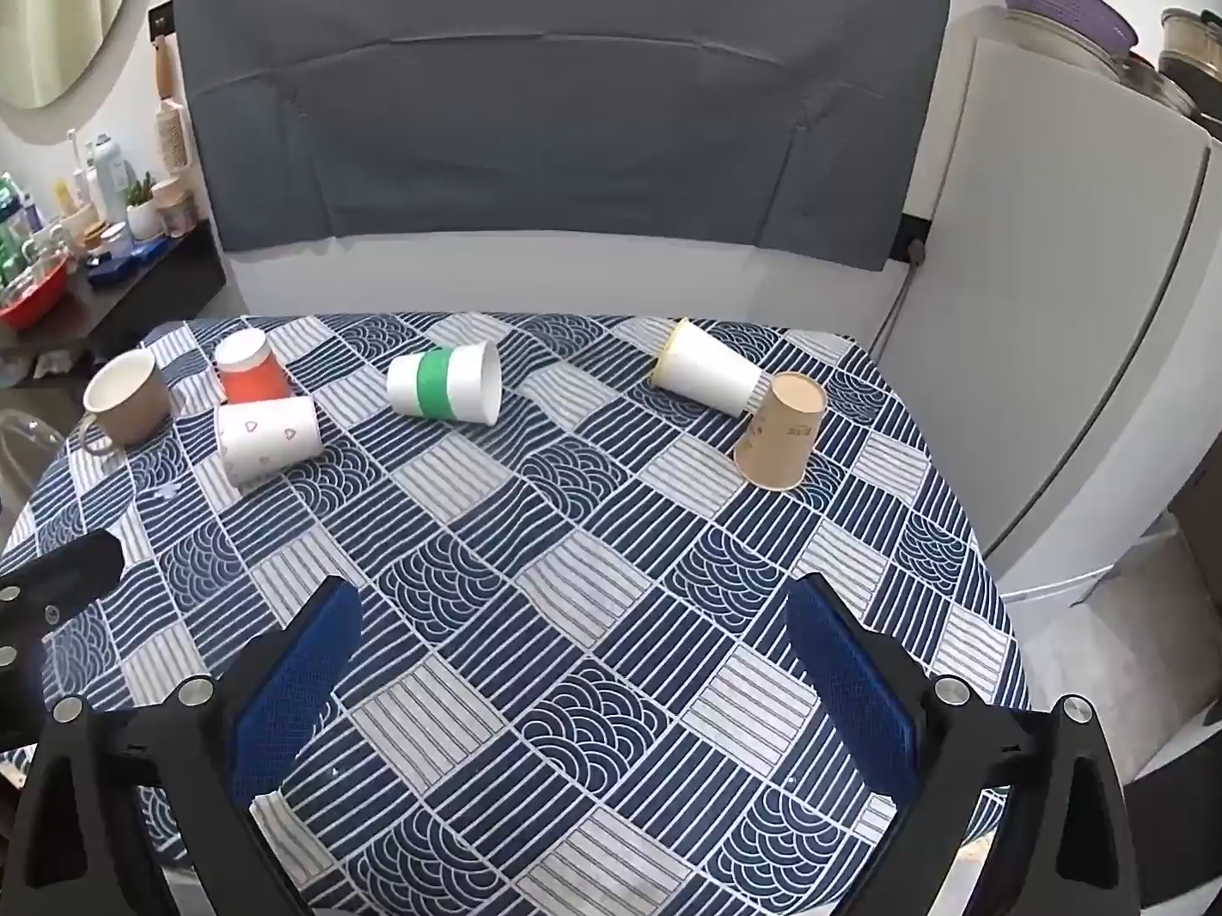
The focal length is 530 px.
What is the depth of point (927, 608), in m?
0.346
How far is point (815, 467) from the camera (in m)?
0.454
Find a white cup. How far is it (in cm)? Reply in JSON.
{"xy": [694, 367], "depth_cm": 47.2}
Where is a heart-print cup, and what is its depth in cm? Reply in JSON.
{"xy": [265, 436], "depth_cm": 38.5}
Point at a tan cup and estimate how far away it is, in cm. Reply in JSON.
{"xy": [775, 448], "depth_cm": 41.0}
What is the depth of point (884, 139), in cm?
60.6
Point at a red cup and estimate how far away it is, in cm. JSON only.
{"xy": [250, 370], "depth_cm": 40.6}
